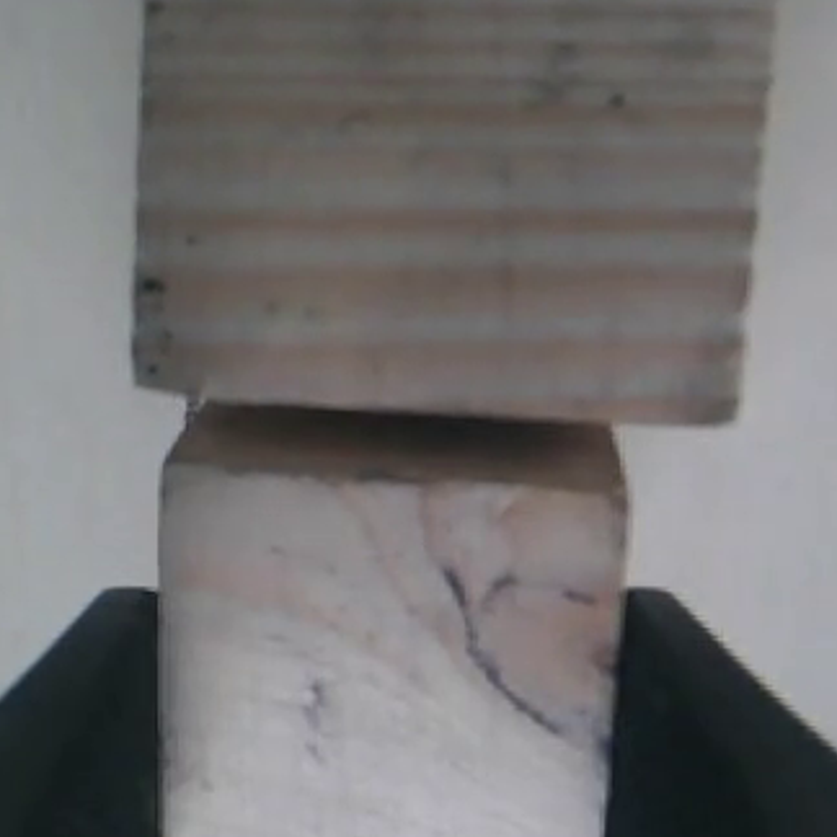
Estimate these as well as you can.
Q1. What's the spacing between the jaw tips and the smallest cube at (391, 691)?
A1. 0.028 metres

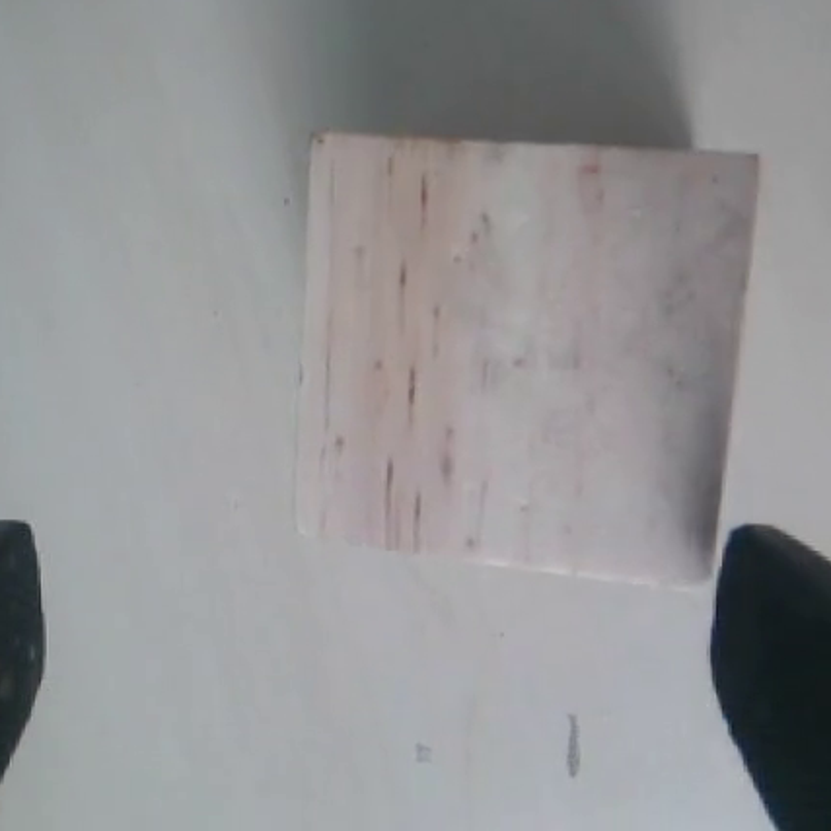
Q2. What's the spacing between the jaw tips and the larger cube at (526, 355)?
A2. 0.037 metres

